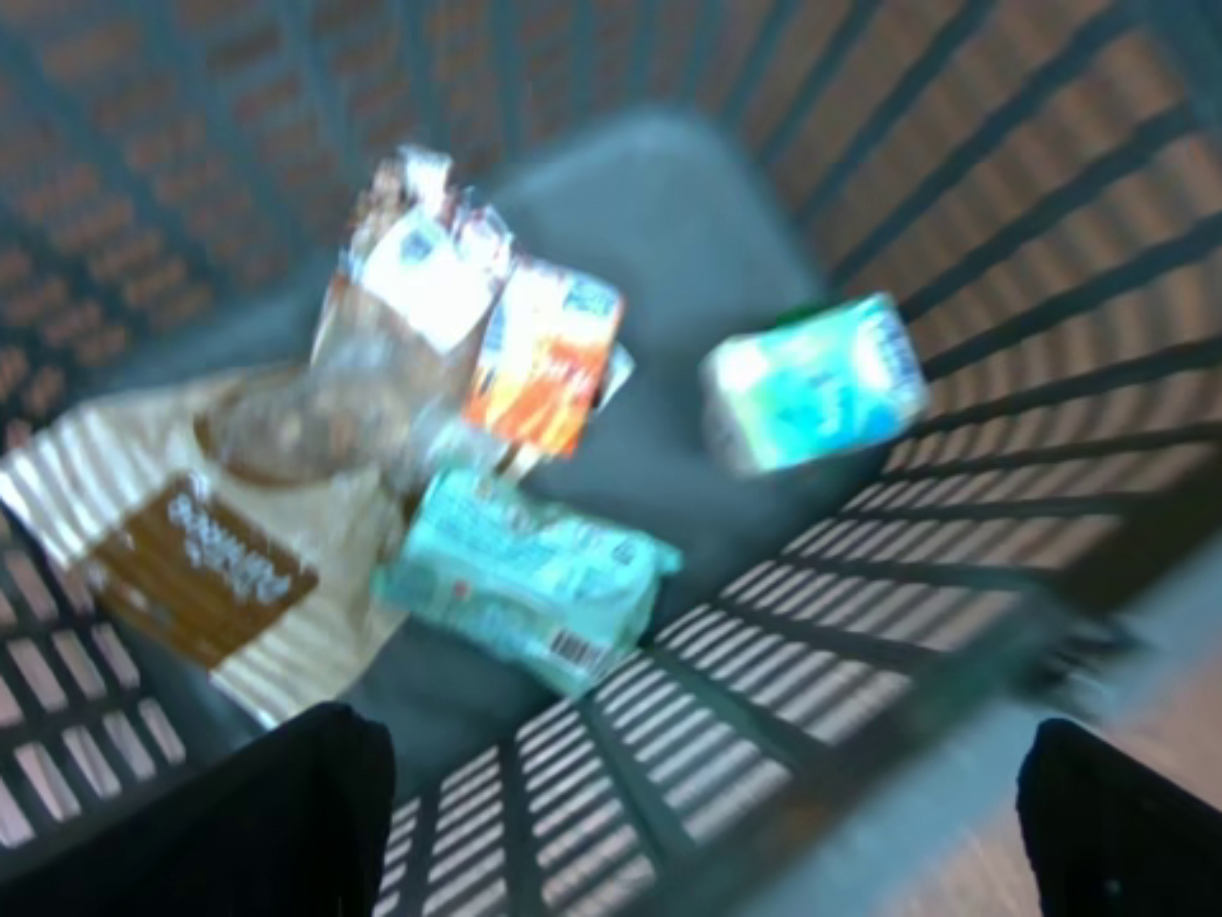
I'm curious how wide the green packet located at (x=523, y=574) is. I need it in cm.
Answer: 6.5cm
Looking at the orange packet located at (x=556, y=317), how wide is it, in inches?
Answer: 2.1in
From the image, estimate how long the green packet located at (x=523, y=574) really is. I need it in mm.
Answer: 107mm
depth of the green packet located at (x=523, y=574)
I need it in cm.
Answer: 34.5cm
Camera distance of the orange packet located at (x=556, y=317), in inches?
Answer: 13.4in
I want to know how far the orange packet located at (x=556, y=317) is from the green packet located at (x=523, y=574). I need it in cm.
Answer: 10.7cm
